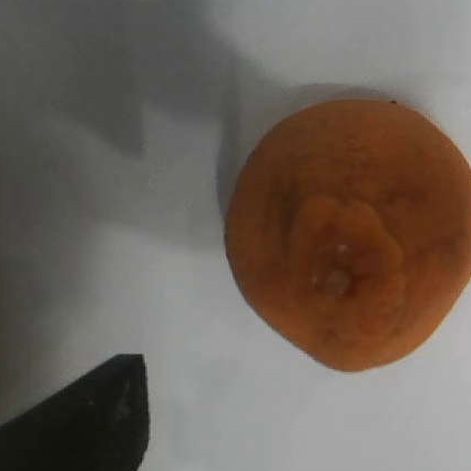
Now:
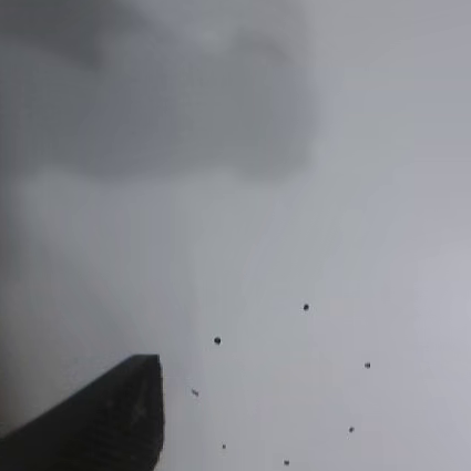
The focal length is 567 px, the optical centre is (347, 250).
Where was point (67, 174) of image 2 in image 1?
out of view
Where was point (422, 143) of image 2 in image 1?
out of view
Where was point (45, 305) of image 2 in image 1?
[45, 71]
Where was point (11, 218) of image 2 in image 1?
out of view
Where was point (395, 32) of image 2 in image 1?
out of view
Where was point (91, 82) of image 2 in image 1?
out of view
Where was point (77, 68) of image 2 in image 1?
out of view
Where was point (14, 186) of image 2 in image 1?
out of view
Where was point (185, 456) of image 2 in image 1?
[223, 292]
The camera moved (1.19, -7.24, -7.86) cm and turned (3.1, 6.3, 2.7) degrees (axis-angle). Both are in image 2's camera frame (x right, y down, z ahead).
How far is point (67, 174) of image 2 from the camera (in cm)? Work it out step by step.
Match in image 1: out of view, so can't triangulate
Depth ≈ 26.0 cm
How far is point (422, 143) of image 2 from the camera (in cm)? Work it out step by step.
Match in image 1: out of view, so can't triangulate
Depth ≈ 26.2 cm
